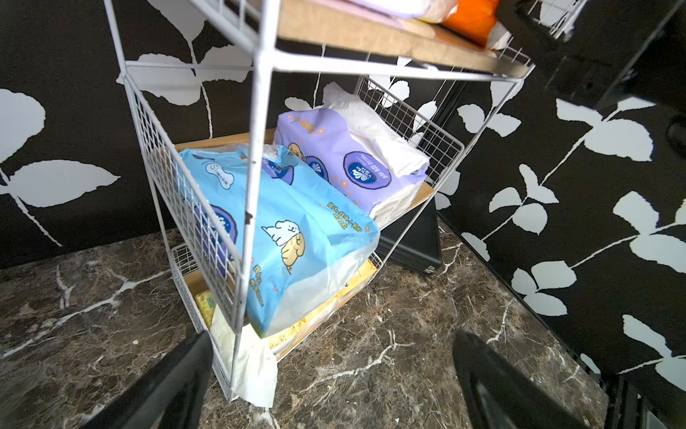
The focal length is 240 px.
Lateral shift needed to align the end effector with the light blue pack at [315, 234]? In inches, please.

Left by 0.6 inches

How far ahead of your fingertips is the light blue pack at [315, 234], counting only the way the gripper faces? In inches, please.

2.8 inches

